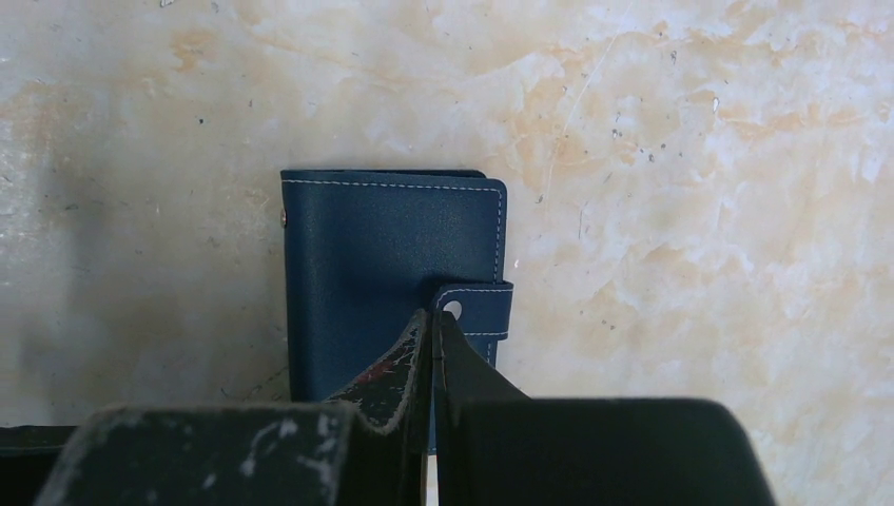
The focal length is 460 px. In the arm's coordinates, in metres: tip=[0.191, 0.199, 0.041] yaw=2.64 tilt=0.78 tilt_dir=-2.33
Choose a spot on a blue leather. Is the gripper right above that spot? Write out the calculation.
Blue leather: pixel (395, 234)
Where the gripper would land: (424, 307)
Offset right in the picture ≈ -0.010 m
Offset up in the picture ≈ 0.026 m
Picture right, in the arm's axes = (cos(yaw), sin(yaw)) = (cos(2.64), sin(2.64)) = (-0.877, 0.481)
Picture up, in the arm's axes = (-sin(yaw), cos(yaw)) = (-0.481, -0.877)
Move = offset right × picture right + offset up × picture up = -0.010 × (-0.877, 0.481) + 0.026 × (-0.481, -0.877) = (-0.004, -0.028) m
Target = tip + move = (0.191, 0.199) + (-0.004, -0.028) = (0.187, 0.171) m
Length of the move = √((-0.004)² + (-0.028)²) = 0.028 m
Lined up (within 0.02 m)? 0.028 ≥ 0.02, so no
